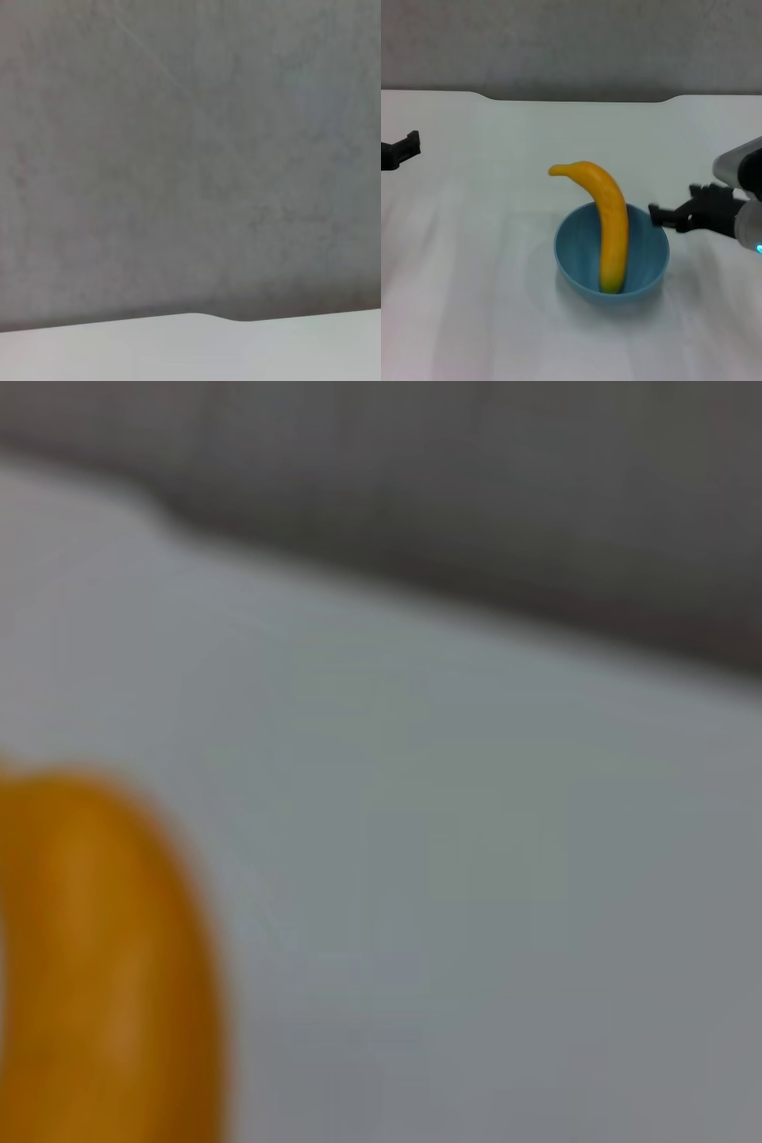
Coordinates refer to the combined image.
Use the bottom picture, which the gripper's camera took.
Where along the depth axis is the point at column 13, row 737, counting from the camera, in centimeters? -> 47.3 cm from the camera.
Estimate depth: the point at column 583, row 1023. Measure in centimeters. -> Roughly 37.3 cm.
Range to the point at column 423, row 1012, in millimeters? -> About 372 mm from the camera.
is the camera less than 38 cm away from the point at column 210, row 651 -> No.
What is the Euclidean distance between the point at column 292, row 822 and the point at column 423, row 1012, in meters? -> That's roughly 0.094 m.
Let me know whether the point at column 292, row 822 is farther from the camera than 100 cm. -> No.
